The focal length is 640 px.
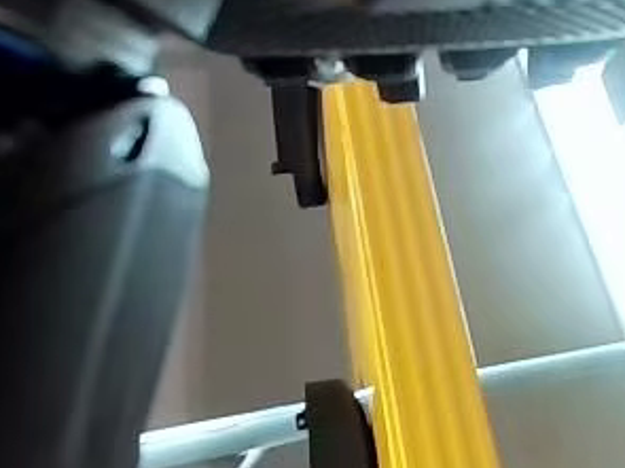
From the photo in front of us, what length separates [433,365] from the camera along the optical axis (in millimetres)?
314

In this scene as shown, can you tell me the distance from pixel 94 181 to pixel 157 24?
0.01 meters

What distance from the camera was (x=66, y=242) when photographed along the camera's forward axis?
0.183 feet

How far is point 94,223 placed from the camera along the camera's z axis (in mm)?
58

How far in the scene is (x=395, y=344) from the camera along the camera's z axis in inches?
12.47

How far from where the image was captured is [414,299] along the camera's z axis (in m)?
0.33

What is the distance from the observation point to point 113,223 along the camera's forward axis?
59mm

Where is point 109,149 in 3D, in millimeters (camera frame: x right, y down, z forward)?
(-17, -7, 57)

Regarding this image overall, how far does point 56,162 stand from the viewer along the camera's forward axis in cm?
5.3

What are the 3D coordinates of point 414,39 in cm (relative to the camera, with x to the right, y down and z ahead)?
(0.9, -1.8, 5.8)

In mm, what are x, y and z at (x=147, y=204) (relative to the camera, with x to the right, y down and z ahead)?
(-15, -3, 62)

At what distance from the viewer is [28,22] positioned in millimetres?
53

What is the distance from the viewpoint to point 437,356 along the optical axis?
1.033 feet
